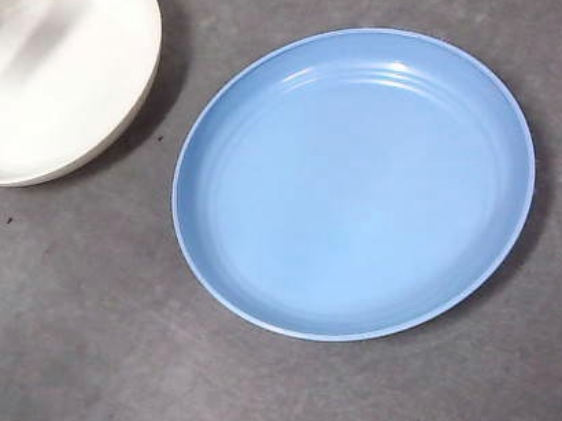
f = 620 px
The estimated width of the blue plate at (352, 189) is 19.7 cm.
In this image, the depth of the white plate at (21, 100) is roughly 47.0 cm.
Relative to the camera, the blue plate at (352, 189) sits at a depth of 36.8 cm.
